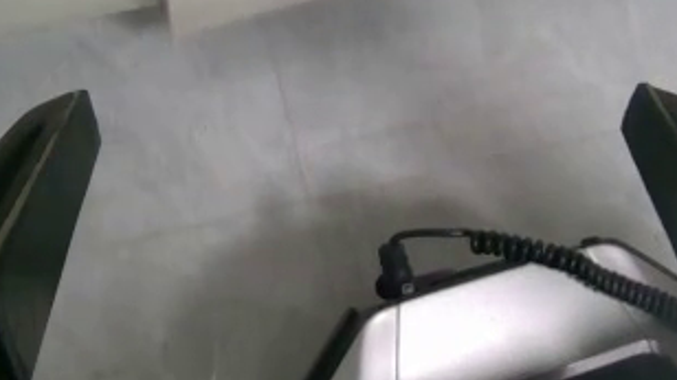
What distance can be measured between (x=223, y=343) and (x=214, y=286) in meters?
0.060

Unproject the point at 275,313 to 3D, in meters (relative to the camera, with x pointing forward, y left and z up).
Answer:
(0.773, 0.069, -0.130)

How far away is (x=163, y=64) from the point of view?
0.793 metres

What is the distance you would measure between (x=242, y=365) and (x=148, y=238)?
0.546 feet

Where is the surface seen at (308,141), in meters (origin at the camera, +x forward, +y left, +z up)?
(0.815, 0.036, 0.056)

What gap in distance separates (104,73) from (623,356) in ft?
1.918

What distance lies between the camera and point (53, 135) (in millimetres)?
139

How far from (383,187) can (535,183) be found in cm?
18.5

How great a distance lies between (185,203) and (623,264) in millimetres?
438

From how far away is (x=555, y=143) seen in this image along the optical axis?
874 millimetres

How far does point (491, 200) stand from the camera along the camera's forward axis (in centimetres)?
84.6

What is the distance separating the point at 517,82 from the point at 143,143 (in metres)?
0.451

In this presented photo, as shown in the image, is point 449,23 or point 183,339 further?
point 449,23

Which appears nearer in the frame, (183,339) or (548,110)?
(183,339)

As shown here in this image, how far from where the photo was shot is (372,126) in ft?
2.733

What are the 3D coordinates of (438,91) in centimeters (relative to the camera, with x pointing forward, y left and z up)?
(85.7, -11.7, 11.9)

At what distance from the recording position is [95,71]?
2.545 ft

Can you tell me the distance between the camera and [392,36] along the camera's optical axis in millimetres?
856

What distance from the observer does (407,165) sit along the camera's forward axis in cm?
83.3

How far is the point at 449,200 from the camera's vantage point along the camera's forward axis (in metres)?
0.836
